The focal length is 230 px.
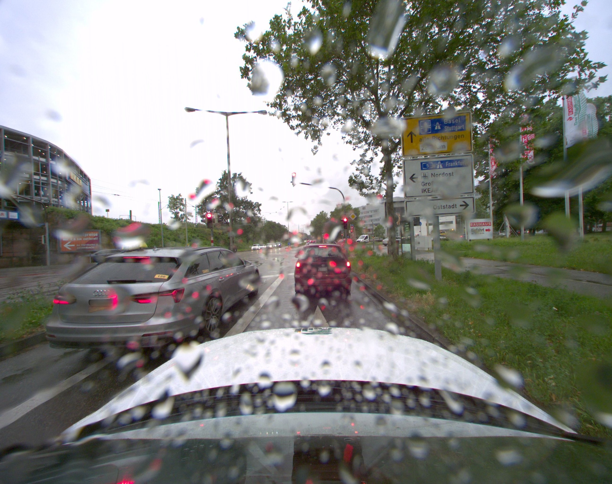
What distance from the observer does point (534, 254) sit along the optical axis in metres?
11.4

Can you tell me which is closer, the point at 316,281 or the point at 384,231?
the point at 316,281

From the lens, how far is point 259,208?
217 ft

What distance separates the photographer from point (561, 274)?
25.0 feet

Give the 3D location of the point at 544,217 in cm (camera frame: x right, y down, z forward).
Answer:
(3492, -341, 3415)

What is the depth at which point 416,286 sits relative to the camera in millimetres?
5796

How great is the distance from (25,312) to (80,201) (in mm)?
99459

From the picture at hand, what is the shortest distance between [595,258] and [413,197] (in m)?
9.06

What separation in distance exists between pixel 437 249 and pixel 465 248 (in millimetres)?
2360

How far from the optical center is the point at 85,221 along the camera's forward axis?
1173 inches

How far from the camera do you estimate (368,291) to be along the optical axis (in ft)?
23.2

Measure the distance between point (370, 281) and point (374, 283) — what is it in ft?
1.49

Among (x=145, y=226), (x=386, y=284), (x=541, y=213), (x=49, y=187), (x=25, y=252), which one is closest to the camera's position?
(x=386, y=284)

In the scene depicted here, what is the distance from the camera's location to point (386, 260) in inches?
419

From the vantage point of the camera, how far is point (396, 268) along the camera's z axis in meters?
8.72

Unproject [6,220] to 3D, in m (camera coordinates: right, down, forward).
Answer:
(-33.42, -2.14, 25.16)

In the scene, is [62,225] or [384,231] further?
[62,225]

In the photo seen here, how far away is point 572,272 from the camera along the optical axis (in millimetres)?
7757

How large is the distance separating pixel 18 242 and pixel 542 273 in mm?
46040

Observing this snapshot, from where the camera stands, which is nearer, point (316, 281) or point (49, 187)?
point (316, 281)

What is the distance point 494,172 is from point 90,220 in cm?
4300

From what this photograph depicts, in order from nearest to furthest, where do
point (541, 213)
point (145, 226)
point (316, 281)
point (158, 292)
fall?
point (158, 292) < point (316, 281) < point (541, 213) < point (145, 226)

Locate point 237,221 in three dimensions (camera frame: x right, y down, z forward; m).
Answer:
(-18.60, -4.75, 58.52)
